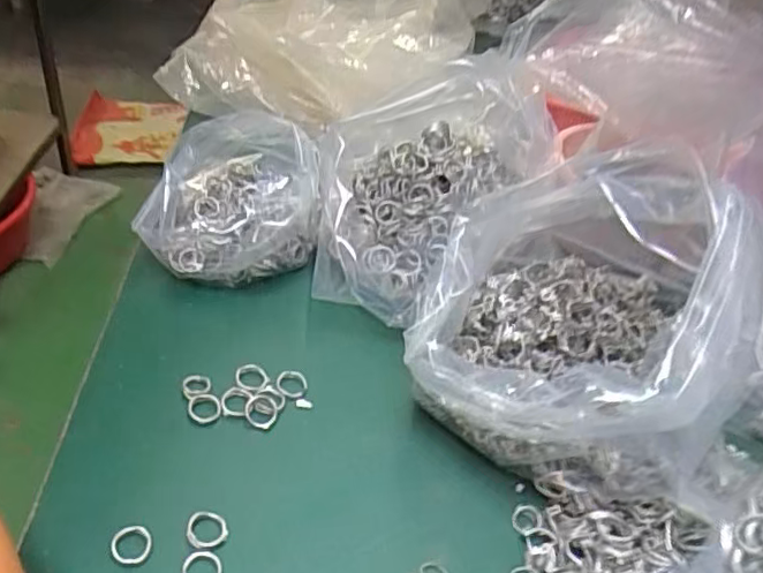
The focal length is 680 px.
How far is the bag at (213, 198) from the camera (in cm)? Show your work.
Edge pixels: (133, 218), (318, 218)
Real size ≈ 15.7 cm
Apparent size = 318 − 133 = 185 px
Distance = focal length × real size / apparent size = 680 × 15.7 / 185 = 57.7 cm
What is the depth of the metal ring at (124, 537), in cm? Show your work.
Edge pixels: (109, 545), (152, 545)
Real size ≈ 2.5 cm
Apparent size = 152 − 109 = 43 px
Distance = focal length × real size / apparent size = 680 × 2.5 / 43 = 39.5 cm
